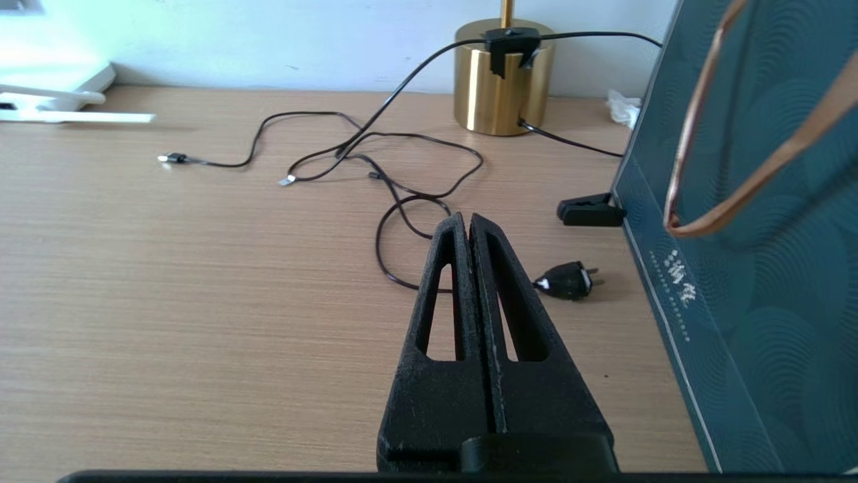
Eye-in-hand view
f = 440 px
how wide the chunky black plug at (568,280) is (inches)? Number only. 1.6
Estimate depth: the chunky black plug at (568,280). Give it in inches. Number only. 14.1
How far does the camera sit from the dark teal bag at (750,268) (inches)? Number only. 9.8
